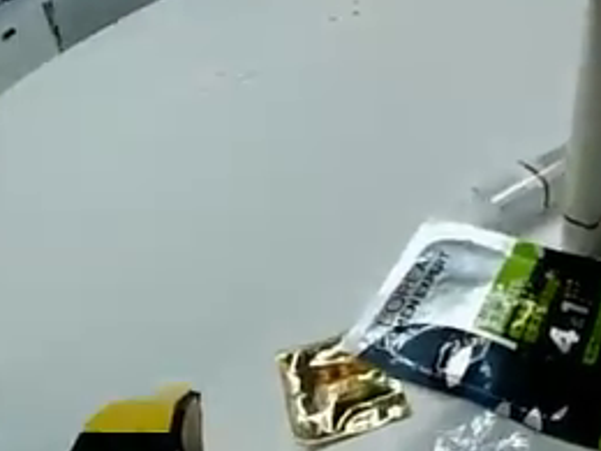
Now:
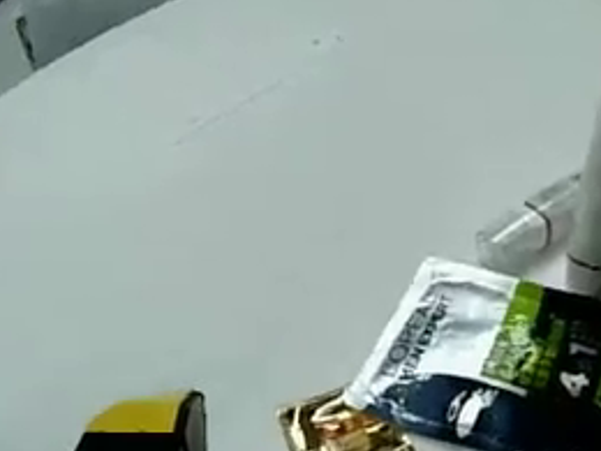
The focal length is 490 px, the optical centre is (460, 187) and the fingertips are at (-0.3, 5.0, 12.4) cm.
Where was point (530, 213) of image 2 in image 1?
[530, 177]
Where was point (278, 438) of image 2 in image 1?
[275, 380]
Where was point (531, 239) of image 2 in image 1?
[529, 201]
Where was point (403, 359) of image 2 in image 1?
[399, 310]
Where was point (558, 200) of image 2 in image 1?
[557, 164]
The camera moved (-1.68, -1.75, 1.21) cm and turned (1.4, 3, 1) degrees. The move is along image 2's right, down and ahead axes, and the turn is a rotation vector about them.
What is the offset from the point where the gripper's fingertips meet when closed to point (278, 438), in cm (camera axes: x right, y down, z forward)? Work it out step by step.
In image 1: (275, 380)
Lens distortion: too large to triangulate
Depth ~ 22.6 cm
Right of the camera ~ -9.9 cm
Down from the camera ~ 13.6 cm
From the fingertips = (right, down, depth) - fingertips = (-9.9, 13.6, 22.6) - (-0.3, 5.0, 12.4) = (-9.6, 8.6, 10.2) cm
Would the fingertips close on that exact spot? no
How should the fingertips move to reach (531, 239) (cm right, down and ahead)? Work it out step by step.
In image 1: (529, 201)
Lens distortion: small
Without the rotation = (529, 201) rotated by (-1.4, -3, -1) degrees = (503, 212)
Disparity in x = 503 - 531 = -28 px
Pixels from centre = 503 - 460 = 43 px
Depth = (focal length * move right - pixels from centre * move ahead) / disparity = (490 * (-1.68) - 43 * 1.21) / (-28) = (-823.2 - 52.03) / (-28) = -875.23 / (-28) = 31.3 cm
Right of the camera = (x - centre x) * depth / focal length = (531 - 460) * 31.3 / 490 = 4.5 cm
Down from the camera = (y - centre y) * depth / focal length = (239 - 187) * 31.3 / 490 = 3.3 cm
From the fingertips = (right, down, depth) - fingertips = (4.5, 3.3, 31.3) - (-0.3, 5.0, 12.4) = (4.8, -1.7, 18.9) cm
Would the fingertips close on that exact spot? no
